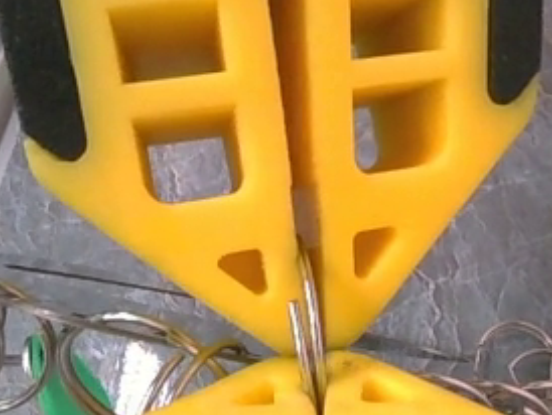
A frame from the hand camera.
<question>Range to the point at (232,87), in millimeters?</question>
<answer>79</answer>
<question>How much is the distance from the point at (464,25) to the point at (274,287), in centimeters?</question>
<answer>3.5</answer>
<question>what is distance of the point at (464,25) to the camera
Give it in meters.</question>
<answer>0.081</answer>
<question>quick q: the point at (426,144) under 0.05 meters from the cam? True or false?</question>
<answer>False</answer>
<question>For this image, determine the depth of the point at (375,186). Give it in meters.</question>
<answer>0.086</answer>
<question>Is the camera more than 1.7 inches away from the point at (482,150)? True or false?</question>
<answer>True</answer>
